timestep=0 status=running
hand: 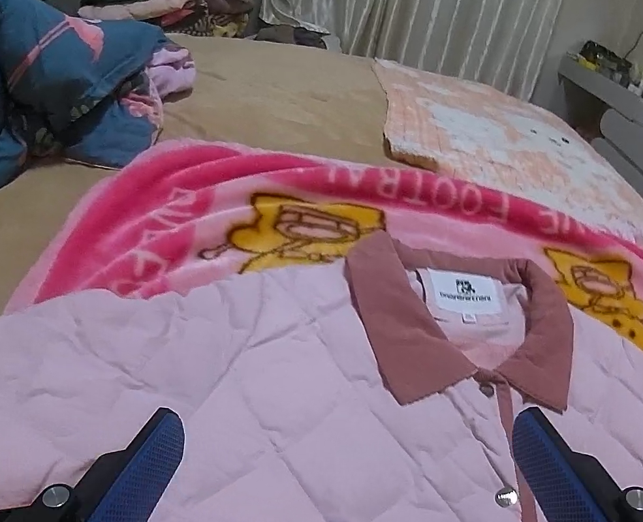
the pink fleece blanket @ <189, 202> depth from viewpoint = 18.0 in
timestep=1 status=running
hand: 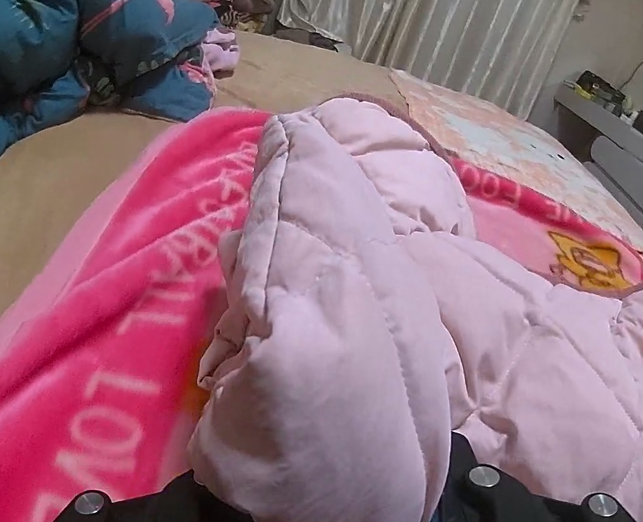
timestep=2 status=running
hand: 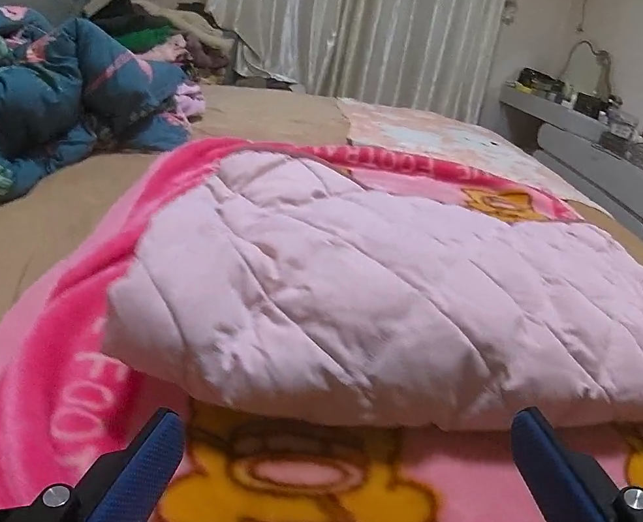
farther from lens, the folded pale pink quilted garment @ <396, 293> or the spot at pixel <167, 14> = The spot at pixel <167, 14>
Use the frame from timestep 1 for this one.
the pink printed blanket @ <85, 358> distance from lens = 9.6 in
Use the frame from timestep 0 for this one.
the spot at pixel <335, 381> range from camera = 11.1 in
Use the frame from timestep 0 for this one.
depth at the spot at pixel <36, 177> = 20.5 in
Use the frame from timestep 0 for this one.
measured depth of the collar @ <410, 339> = 12.3 in
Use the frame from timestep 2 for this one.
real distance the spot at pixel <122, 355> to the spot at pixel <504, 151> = 58.2 in
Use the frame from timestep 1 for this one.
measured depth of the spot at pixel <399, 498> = 2.5 in
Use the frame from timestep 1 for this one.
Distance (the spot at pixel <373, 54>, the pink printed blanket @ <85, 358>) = 103.0 in
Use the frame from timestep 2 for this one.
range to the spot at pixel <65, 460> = 8.2 in
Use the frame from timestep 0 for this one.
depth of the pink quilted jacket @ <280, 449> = 9.3 in
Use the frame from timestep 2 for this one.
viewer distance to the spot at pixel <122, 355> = 8.8 in
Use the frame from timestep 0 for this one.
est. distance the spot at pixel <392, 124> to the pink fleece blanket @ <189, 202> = 20.3 in
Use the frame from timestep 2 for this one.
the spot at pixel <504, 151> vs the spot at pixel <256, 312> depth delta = 43.7 in
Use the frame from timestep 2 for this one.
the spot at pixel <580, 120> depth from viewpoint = 77.7 in
